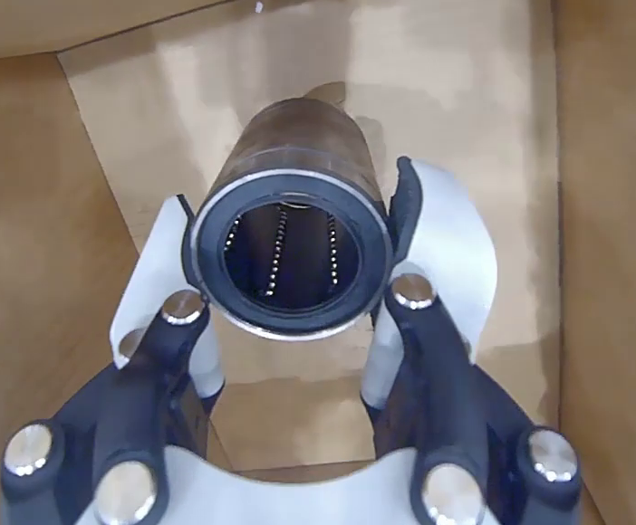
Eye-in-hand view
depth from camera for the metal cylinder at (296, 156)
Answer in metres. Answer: 0.096
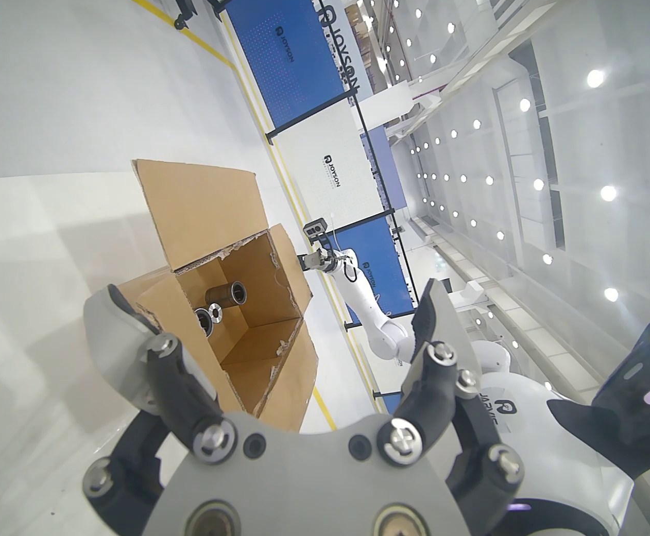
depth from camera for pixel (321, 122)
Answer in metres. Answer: 2.831
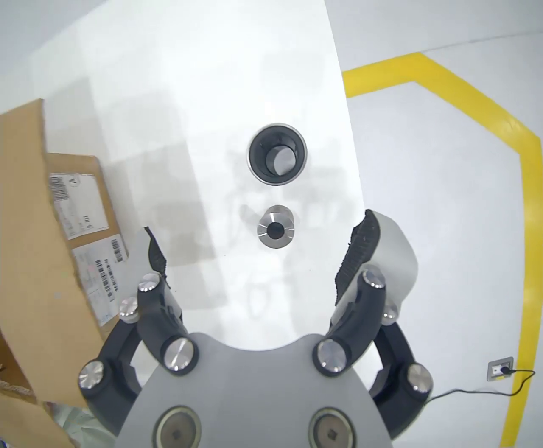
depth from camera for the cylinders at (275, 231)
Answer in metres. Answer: 0.203
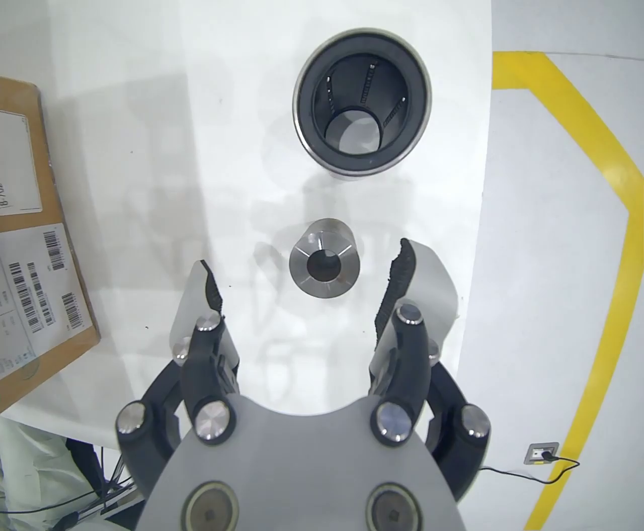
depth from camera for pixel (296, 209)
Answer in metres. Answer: 0.169
